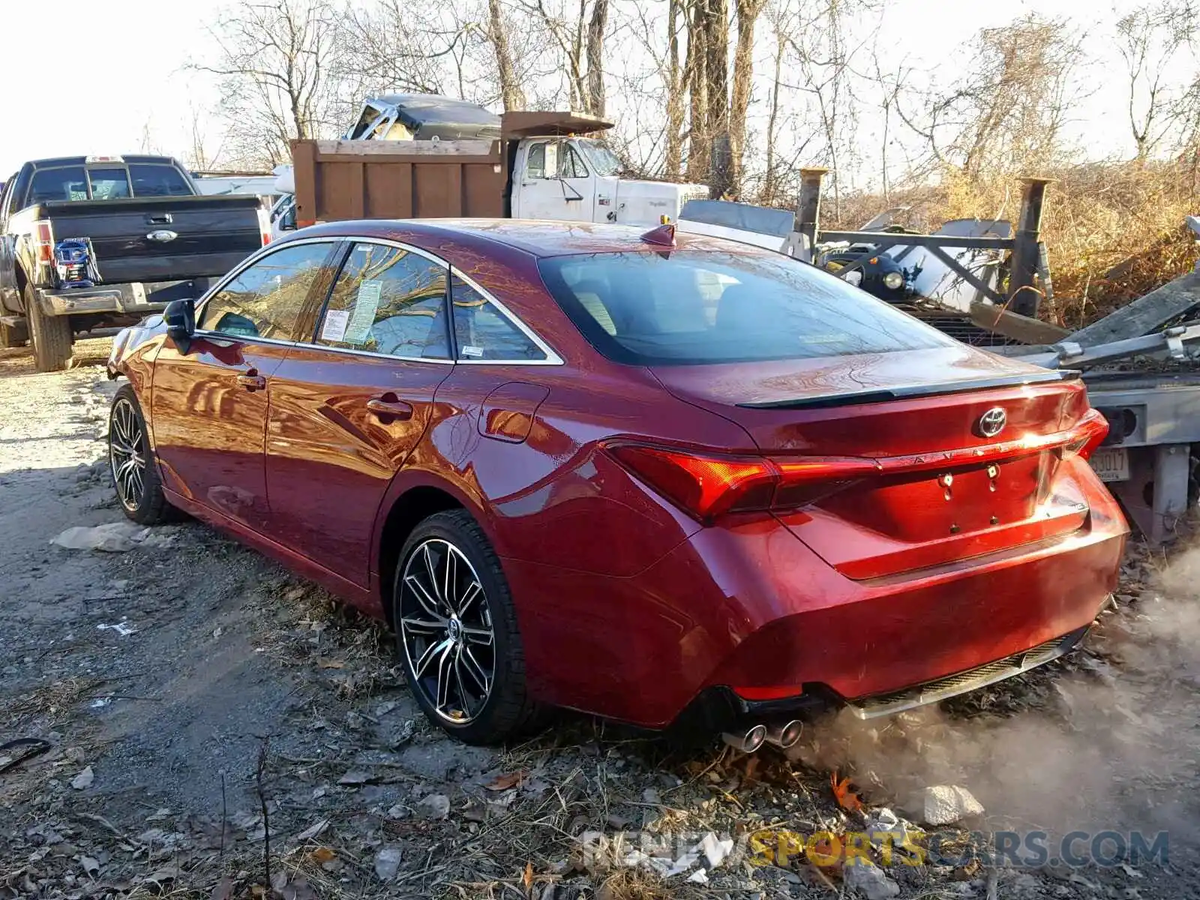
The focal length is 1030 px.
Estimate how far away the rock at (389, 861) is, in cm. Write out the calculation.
Edge pixels: (386, 845), (386, 882)
Physical size: about 9.7 cm
Apparent size = 882 - 845 = 37 px
Distance = focal length * physical size / apparent size = 1030 * 9.7 / 37 = 270.0 cm
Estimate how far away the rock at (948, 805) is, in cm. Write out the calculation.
Edge pixels: (919, 813), (981, 805)
Physical size: about 17.4 cm
Apparent size = sqrt((981 - 919)^2 + (813 - 805)^2) = 63 px
Distance = focal length * physical size / apparent size = 1030 * 17.4 / 63 = 284.5 cm
